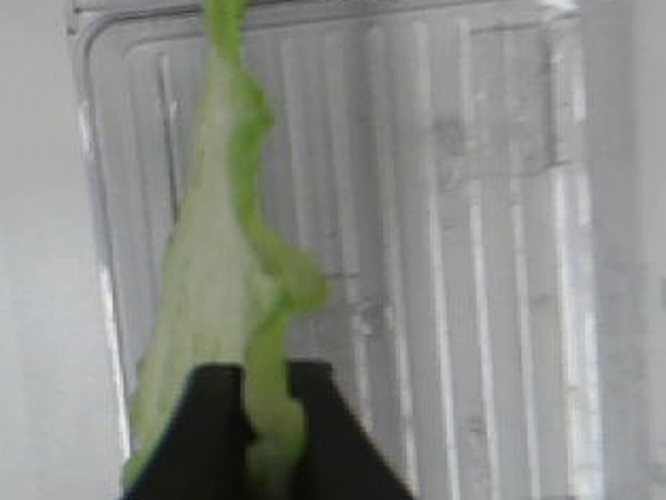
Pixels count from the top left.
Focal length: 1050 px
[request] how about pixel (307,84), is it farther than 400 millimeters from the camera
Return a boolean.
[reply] false
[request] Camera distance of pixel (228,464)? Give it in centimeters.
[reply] Depth: 9.5 centimeters.
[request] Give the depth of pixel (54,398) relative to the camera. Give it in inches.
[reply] Around 10.9 inches.
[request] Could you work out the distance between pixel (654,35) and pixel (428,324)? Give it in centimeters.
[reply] Looks like 9.7 centimeters.
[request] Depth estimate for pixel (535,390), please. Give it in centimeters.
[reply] Depth: 29.9 centimeters.
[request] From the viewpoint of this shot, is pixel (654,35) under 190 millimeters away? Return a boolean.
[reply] false
